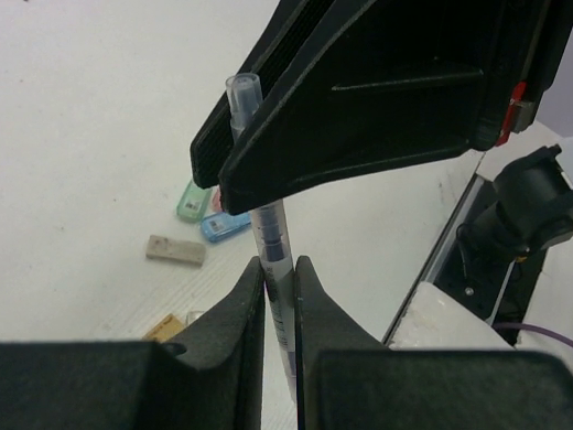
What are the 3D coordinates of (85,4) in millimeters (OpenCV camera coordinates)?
(-264, -276, 567)

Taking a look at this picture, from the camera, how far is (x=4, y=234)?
0.394 m

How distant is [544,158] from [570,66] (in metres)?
0.304

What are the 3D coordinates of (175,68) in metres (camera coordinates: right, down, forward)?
(-0.141, -0.186, 0.550)

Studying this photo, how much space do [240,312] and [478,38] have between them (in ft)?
0.306

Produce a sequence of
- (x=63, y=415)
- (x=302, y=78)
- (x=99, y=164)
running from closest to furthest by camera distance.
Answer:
(x=63, y=415) → (x=302, y=78) → (x=99, y=164)

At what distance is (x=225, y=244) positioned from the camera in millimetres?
443

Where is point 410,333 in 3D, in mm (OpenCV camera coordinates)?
(127, 121, 435)

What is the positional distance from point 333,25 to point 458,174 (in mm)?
541

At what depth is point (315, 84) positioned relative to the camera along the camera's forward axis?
97 mm

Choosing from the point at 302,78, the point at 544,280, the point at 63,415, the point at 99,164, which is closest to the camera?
the point at 63,415

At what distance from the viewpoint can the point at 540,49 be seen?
11.7 centimetres

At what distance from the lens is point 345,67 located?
0.329ft

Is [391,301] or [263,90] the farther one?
[391,301]

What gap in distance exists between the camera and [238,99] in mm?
96

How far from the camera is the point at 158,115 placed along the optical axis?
0.505 meters

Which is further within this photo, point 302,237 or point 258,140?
point 302,237

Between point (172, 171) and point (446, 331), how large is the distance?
339mm

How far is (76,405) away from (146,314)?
0.381 metres

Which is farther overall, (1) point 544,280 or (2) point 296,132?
(1) point 544,280

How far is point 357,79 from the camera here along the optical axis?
0.105m

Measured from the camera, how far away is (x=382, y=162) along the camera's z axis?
11.9 centimetres

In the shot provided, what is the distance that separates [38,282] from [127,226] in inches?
3.54
